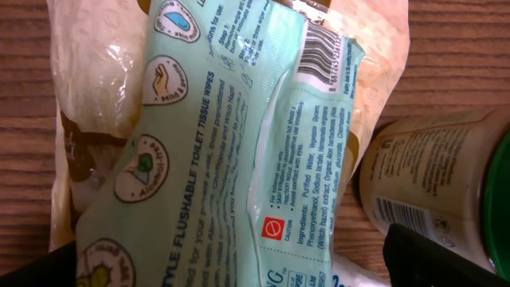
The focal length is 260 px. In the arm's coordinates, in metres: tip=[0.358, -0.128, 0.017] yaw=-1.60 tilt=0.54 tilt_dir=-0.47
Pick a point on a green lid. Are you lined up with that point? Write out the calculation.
Green lid: at (496, 199)
Spot straight below the gripper: (239, 217)
Gap right in the picture ~ 0.060 m
Gap up in the picture ~ 0.019 m
Picture right, in the arm's axes = (cos(yaw), sin(yaw)) = (cos(-1.60), sin(-1.60)) = (-0.029, -1.000)
Picture up, in the arm's axes = (-sin(yaw), cos(yaw)) = (1.000, -0.029)
Move = gap right * picture right + gap up * picture up = 0.060 * (-0.029, -1.000) + 0.019 * (1.000, -0.029) = (0.017, -0.061) m
New position = tip + move = (0.358, -0.128) + (0.017, -0.061) = (0.375, -0.189) m
Distance to move = sqrt(0.017**2 + (-0.061)**2) = 0.063 m
Lined up (within 0.02 m)? 0.063 >= 0.02, so no
